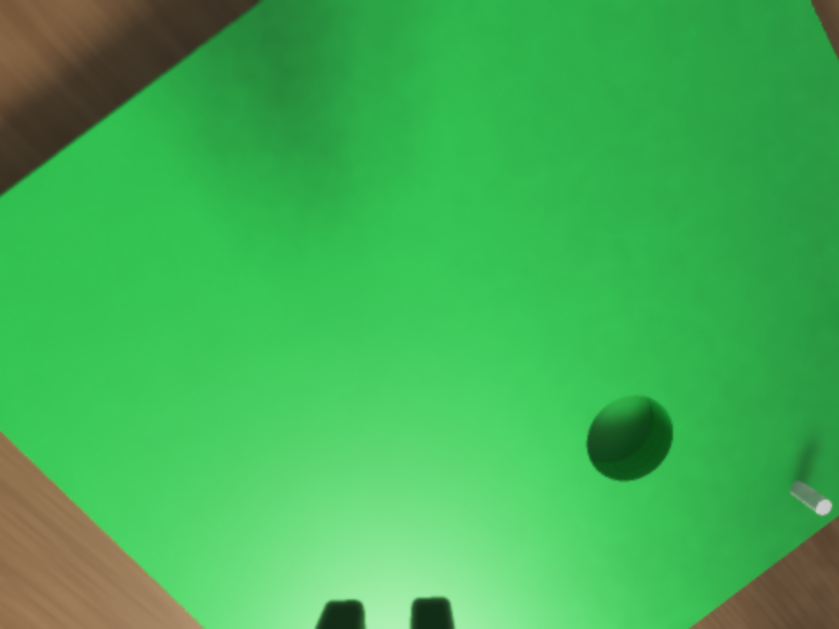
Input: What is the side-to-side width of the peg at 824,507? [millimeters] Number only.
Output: 4
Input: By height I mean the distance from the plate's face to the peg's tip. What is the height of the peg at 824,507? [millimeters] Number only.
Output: 10
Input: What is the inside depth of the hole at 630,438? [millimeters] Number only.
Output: 11
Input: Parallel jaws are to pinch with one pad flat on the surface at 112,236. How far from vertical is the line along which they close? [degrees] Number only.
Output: 0
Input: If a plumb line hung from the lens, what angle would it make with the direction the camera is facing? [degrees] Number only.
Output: 15
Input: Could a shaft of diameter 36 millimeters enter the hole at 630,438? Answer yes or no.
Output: no
